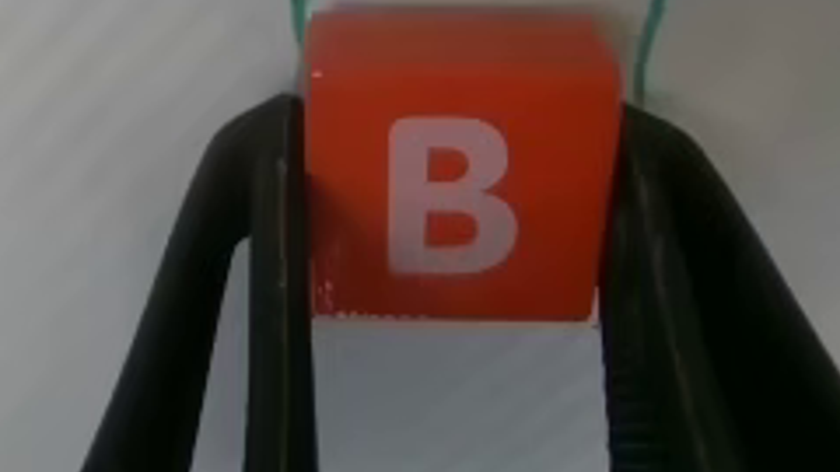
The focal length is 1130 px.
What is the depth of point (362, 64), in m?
0.11
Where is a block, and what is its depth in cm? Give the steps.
Position in the image: (463, 99)
Endpoints: (306, 164), (614, 164)
Size in the image = 614 - 306 = 308 px
Physical size ≈ 3.0 cm
Distance from the camera = focal length × physical size / size in the image = 1130 × 3.0 / 308 = 11.0 cm
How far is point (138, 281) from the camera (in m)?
0.14
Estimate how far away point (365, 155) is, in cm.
11.0
